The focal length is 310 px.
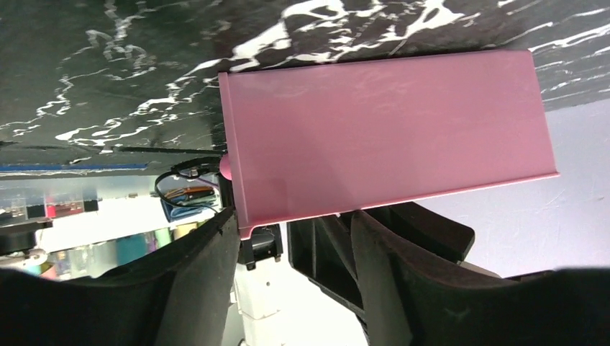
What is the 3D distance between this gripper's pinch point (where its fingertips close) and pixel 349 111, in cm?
5.6

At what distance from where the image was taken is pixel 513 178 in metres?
0.165

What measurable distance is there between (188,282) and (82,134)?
0.176 meters

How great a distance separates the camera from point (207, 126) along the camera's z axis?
0.782 ft

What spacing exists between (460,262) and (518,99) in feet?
0.332

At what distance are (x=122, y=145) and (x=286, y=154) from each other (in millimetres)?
175

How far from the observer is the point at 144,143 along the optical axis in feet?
0.852

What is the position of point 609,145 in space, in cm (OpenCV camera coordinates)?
(48.6, -4.7, 48.2)

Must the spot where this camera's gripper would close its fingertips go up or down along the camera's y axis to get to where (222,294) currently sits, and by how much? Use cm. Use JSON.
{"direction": "down", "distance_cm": 2.6}

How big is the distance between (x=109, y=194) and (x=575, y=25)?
755 mm

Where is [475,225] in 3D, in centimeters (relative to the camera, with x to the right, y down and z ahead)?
(32.9, 9.3, 57.5)

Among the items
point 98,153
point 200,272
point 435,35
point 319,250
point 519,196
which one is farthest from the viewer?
point 519,196

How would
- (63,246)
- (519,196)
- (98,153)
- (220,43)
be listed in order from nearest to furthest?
1. (220,43)
2. (98,153)
3. (519,196)
4. (63,246)

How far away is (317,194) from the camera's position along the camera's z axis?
145 millimetres

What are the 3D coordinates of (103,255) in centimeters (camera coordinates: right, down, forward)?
(-147.8, 59.8, 232.0)

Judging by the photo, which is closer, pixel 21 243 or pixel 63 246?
pixel 21 243

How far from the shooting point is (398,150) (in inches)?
6.04

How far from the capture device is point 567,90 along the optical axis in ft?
1.080

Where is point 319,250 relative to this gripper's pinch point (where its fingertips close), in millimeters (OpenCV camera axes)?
(16, 34, 65)

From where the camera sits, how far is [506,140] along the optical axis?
6.49 inches

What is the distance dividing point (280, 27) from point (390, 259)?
0.286ft

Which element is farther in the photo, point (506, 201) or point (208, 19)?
point (506, 201)

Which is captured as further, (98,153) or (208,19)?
(98,153)

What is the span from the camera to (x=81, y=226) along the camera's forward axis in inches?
79.22

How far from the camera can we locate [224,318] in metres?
0.118

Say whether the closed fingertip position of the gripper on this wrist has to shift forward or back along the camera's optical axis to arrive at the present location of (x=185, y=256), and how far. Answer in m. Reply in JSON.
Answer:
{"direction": "back", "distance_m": 0.064}

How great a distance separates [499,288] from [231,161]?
11.7cm
